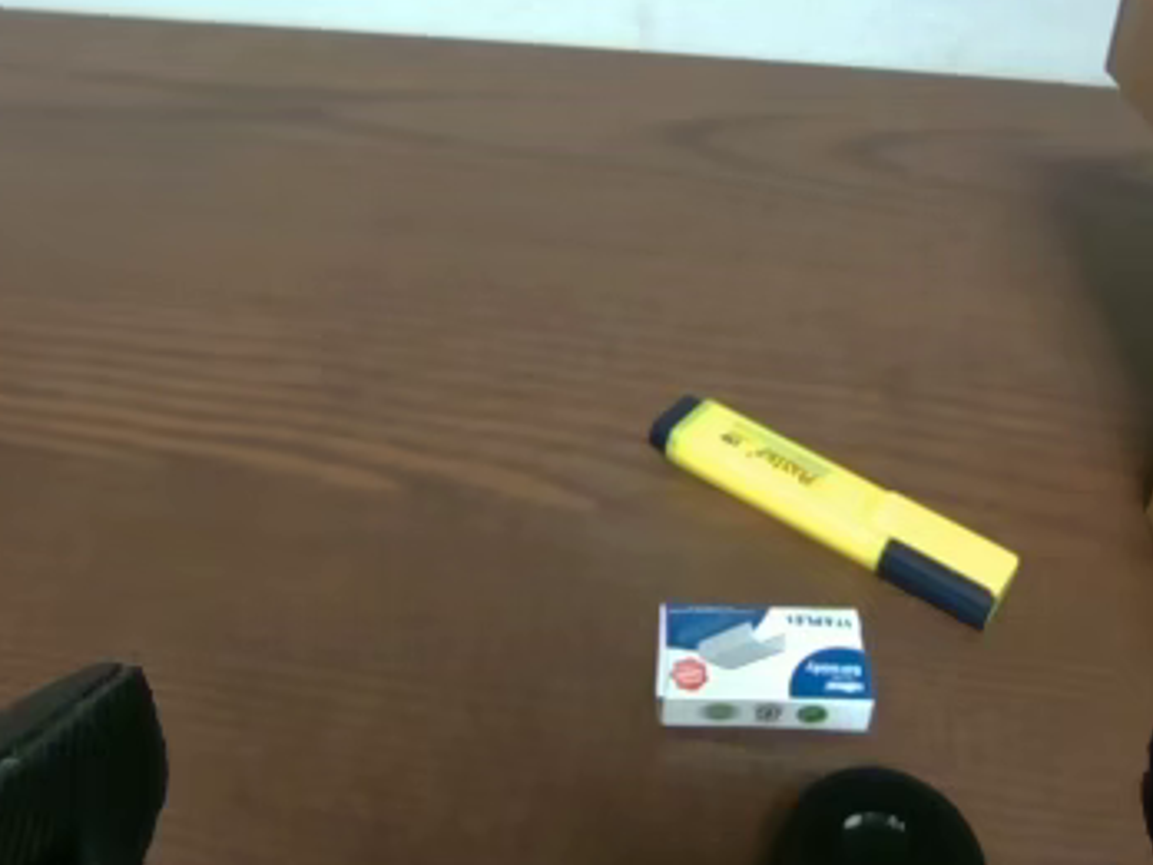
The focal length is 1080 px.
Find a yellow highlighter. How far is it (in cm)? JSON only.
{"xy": [892, 538], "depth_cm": 30.6}
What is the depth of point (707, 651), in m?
0.27
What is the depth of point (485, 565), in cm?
31.2
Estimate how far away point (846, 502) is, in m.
0.32
